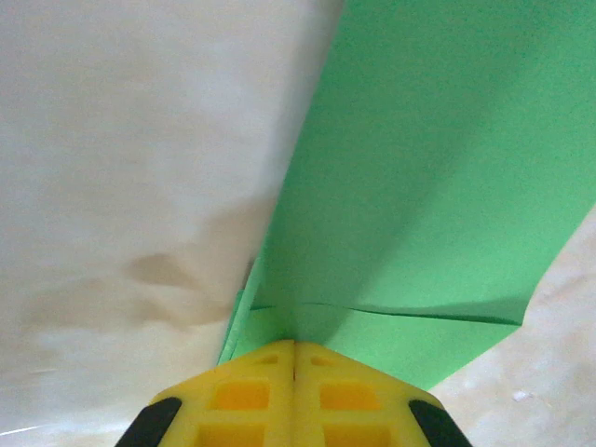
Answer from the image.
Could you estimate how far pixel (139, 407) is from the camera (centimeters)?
9 cm

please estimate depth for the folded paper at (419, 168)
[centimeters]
8 cm

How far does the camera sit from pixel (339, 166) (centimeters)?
8 cm

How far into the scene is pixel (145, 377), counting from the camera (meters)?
0.08 m

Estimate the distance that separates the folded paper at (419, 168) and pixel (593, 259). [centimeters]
9 cm

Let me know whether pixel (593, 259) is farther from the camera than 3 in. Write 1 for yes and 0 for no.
1

